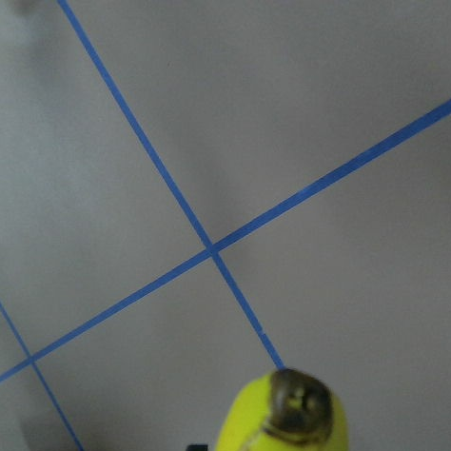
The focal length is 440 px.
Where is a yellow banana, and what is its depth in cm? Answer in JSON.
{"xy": [285, 414], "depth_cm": 13.6}
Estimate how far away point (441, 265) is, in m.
0.370
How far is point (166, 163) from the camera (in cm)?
47.6
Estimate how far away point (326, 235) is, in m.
0.411
